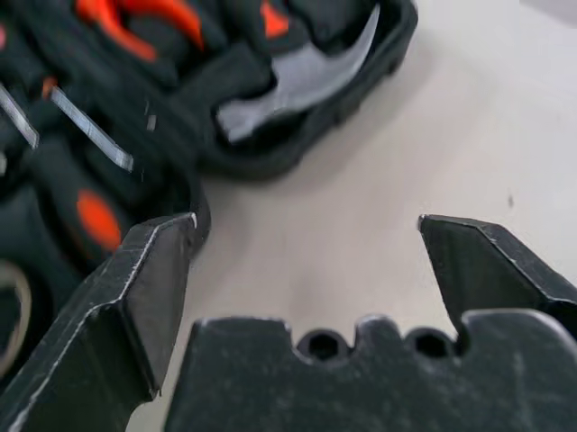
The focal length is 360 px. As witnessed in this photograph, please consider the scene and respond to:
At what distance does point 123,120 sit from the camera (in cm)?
18.8

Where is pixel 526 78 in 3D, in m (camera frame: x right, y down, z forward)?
(0.138, -0.078, 0.203)

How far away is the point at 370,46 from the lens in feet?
0.621

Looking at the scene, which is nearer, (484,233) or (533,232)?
(484,233)

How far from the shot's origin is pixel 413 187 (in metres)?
0.182

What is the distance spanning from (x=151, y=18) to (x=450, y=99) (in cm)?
18.6

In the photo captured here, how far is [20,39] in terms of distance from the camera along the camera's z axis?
219mm

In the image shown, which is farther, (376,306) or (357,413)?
(376,306)

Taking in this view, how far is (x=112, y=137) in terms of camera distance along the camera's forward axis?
0.186 metres

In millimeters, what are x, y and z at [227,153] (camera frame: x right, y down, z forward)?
(-28, -29, 171)

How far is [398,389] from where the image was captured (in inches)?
1.73

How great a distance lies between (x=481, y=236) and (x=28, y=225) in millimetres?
181

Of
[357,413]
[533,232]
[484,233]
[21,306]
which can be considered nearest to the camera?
[357,413]

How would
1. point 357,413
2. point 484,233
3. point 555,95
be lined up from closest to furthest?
point 357,413, point 484,233, point 555,95

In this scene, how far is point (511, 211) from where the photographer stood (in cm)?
17.2

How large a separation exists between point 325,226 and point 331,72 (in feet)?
0.259

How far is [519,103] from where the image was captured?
197mm

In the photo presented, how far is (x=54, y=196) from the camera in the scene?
165 millimetres

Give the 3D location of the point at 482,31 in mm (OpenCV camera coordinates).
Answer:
(122, -113, 220)

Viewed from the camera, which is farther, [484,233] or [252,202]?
[252,202]

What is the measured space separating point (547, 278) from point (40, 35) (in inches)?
11.00

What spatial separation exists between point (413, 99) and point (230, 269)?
0.462ft

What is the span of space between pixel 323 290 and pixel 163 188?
9.0 centimetres
